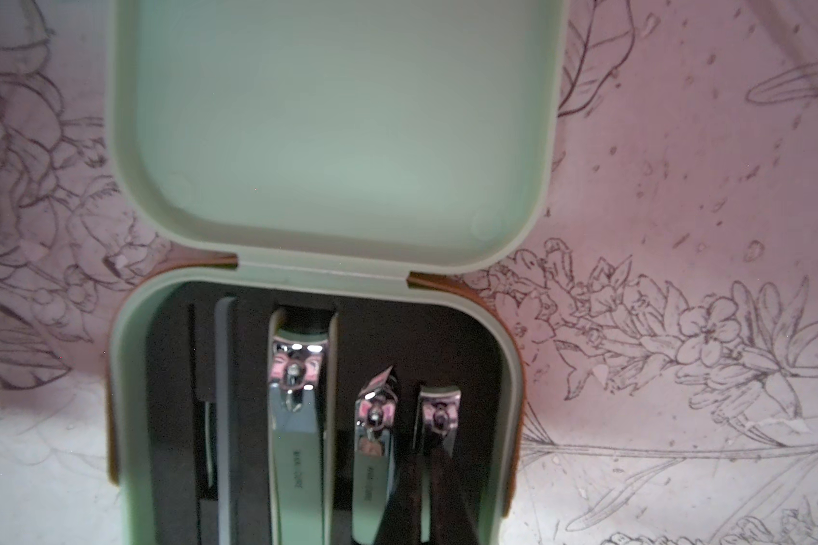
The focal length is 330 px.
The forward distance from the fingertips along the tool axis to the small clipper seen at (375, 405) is 0.7 centimeters.
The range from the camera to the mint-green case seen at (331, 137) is 9.0 centimeters.
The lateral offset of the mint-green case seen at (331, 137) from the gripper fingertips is 2.7 centimeters left.
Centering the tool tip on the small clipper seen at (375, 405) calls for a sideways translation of 1.5 centimeters left.
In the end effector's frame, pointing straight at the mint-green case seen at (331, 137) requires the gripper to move up.
